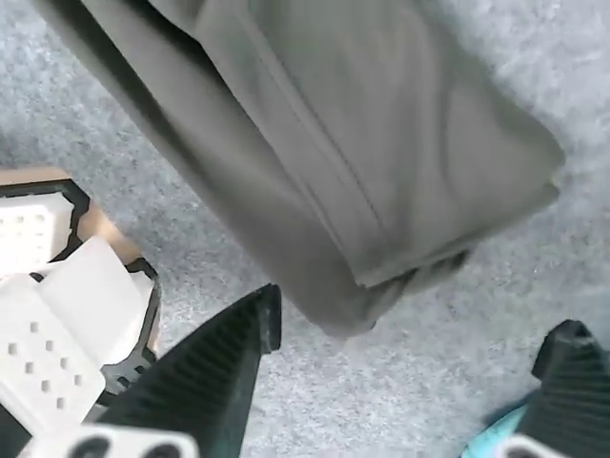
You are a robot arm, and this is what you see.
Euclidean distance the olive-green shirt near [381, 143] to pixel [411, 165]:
0.7 inches.
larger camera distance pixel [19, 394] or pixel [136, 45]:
Pixel [136, 45].
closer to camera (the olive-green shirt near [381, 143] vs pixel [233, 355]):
Pixel [233, 355].
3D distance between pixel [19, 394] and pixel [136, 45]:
5.5 inches.
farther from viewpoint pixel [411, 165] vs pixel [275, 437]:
Pixel [275, 437].
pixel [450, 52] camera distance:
6.7 inches.
